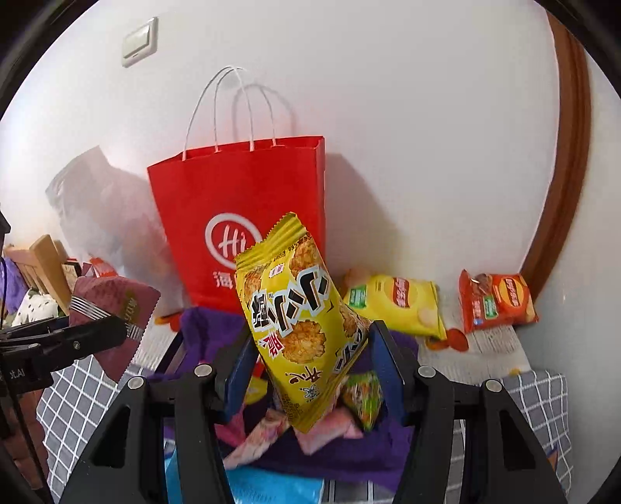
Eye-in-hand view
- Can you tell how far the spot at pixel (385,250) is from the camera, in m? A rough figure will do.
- 0.41 m
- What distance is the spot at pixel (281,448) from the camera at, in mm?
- 206 mm
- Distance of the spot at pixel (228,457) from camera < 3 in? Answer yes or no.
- No
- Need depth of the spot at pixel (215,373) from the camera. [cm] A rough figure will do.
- 7 cm
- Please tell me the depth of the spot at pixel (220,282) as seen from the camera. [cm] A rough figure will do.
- 34 cm
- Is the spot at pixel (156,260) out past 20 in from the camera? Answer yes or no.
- No
